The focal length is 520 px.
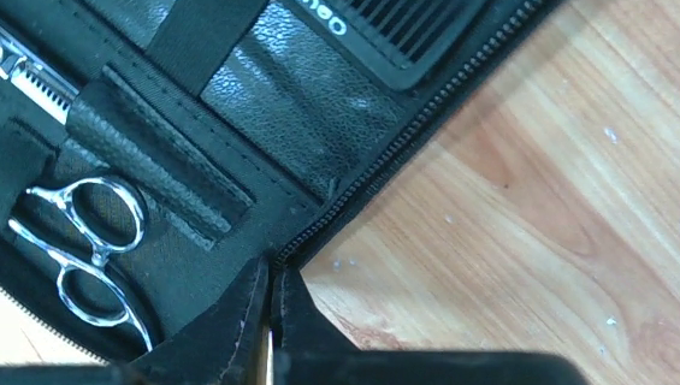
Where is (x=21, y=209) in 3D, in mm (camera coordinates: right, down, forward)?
(-105, 6, 160)

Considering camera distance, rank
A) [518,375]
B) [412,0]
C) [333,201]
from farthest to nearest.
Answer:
[333,201]
[412,0]
[518,375]

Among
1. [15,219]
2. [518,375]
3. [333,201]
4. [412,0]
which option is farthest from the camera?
[15,219]

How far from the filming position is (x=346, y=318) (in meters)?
0.155

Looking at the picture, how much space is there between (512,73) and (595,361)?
0.082 m

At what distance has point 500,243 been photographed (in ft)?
0.449

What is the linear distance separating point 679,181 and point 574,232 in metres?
0.024

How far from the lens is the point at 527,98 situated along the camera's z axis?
12.3cm

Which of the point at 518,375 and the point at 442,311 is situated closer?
the point at 518,375

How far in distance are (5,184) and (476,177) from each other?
0.141 metres

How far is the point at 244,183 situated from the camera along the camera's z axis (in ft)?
0.462

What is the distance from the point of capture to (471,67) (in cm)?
12.1

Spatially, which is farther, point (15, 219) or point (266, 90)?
point (15, 219)

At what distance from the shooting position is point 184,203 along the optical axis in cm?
14.4

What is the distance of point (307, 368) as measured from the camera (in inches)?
1.31

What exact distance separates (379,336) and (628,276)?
0.067 m

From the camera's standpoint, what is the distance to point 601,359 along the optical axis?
0.143 m

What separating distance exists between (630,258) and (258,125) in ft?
0.322

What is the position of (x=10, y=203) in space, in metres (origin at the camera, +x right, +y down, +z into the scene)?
(-0.106, 0.004, 0.156)

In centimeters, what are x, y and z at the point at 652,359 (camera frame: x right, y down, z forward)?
(8.1, 4.4, 14.0)

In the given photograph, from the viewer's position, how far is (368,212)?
14.1cm

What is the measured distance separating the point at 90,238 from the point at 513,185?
123 millimetres

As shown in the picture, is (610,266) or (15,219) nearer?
(610,266)
